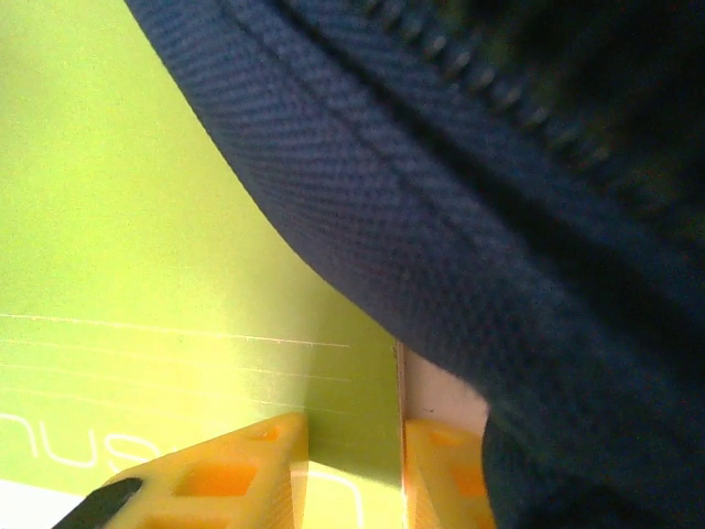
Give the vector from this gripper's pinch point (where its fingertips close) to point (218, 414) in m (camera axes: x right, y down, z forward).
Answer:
(-0.032, 0.000, 0.010)

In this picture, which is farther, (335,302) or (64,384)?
(64,384)

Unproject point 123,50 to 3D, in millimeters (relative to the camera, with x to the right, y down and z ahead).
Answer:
(-49, -46, 92)

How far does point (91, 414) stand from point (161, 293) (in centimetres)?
4.3

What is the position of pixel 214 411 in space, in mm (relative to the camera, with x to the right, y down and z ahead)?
(-33, 34, 103)

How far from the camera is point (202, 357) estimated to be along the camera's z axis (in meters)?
0.103

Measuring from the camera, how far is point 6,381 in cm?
12.1

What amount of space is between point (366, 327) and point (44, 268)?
0.293ft

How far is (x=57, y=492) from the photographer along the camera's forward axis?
12.3cm

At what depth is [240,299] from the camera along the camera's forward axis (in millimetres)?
96

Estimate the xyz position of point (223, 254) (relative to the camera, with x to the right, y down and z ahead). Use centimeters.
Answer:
(-2.8, -0.3, 9.5)

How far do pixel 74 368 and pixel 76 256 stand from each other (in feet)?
0.101

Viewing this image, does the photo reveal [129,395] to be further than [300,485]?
Yes

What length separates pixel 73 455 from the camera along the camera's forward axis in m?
0.119

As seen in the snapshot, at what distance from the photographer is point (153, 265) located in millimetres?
103

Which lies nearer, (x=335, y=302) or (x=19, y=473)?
(x=335, y=302)

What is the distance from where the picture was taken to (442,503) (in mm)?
59

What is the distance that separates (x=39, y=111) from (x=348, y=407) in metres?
0.101

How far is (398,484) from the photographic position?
0.096 metres

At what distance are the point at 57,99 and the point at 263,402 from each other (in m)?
0.085

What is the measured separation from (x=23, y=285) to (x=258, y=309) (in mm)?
73

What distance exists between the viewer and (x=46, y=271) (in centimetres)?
11.5

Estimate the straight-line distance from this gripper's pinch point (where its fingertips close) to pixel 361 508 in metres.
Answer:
0.022

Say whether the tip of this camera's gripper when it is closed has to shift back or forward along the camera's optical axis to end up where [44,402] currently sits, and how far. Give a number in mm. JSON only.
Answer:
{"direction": "forward", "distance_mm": 26}
